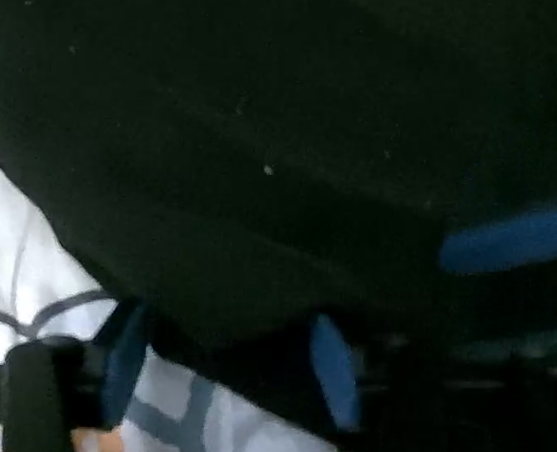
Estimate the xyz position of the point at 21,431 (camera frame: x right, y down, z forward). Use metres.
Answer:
(-0.033, 0.028, 0.074)

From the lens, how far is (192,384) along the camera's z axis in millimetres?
181

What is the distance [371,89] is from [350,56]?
0.054ft

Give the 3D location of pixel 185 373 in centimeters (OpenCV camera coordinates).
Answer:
(-2.7, 4.5, 18.1)

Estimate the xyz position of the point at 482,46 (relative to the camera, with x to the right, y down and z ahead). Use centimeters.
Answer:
(10.6, -9.0, 29.8)

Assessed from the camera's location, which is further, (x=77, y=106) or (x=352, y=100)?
(x=352, y=100)

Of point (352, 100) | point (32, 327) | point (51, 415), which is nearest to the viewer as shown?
point (51, 415)

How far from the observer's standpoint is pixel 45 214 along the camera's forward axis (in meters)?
0.181

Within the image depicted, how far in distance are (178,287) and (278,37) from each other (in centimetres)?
11.3

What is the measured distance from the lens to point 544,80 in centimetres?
31.8

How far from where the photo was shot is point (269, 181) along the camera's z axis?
0.209 m

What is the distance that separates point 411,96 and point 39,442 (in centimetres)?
22.4

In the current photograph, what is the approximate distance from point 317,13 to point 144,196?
116 millimetres

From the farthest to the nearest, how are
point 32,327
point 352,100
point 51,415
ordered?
1. point 352,100
2. point 32,327
3. point 51,415

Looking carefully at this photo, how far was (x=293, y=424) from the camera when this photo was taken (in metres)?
0.189

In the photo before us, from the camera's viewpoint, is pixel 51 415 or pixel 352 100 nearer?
pixel 51 415

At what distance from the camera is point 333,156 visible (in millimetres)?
228

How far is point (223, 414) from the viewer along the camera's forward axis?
0.596 feet

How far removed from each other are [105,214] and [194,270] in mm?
32

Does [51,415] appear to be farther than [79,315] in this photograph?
No

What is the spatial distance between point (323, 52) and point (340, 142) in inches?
1.58

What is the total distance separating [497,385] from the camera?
95 millimetres

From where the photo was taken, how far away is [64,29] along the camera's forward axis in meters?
0.193
